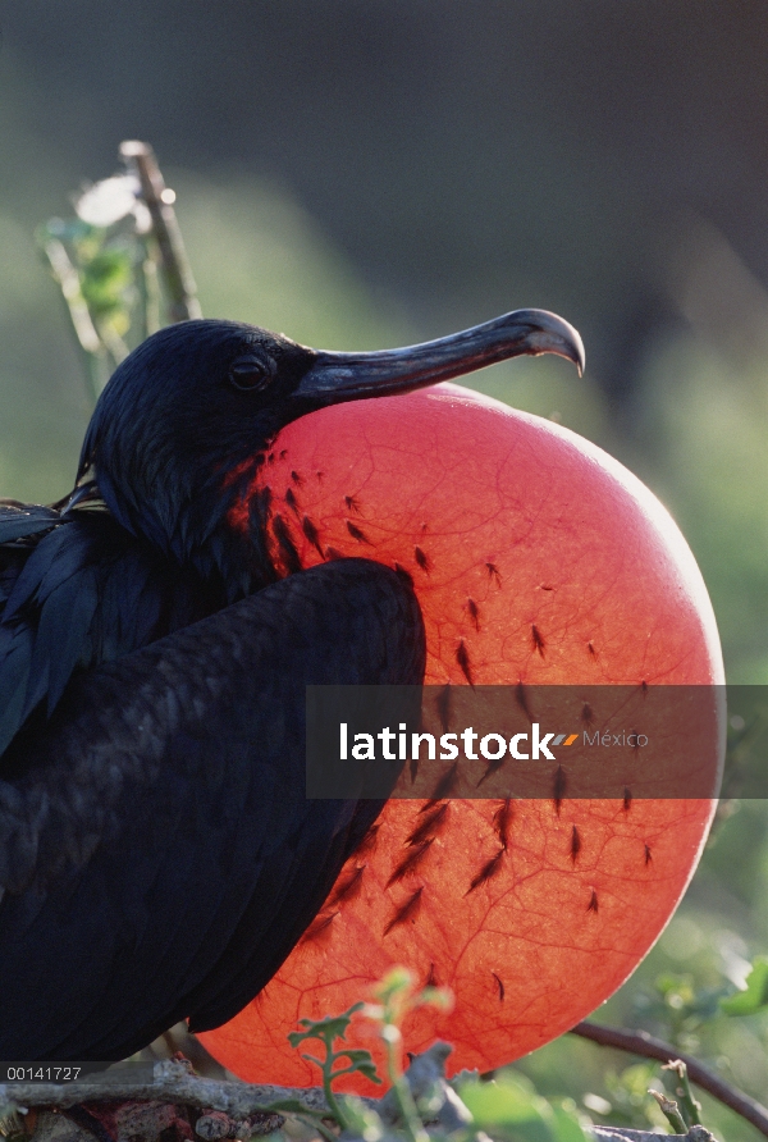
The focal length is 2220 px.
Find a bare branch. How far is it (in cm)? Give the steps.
Pixel: (164, 232)
Endpoints: (137, 140), (190, 316)
Size in the image = sqrt((190 - 137)^2 + (316 - 140)^2) = 184 px
Real size: about 7.5 cm
Distance = focal length * real size / size in the image = 2220 * 7.5 / 184 = 90.5 cm
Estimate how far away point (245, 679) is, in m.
0.704
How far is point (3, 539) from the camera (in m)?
0.762
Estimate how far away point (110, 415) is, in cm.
79.2
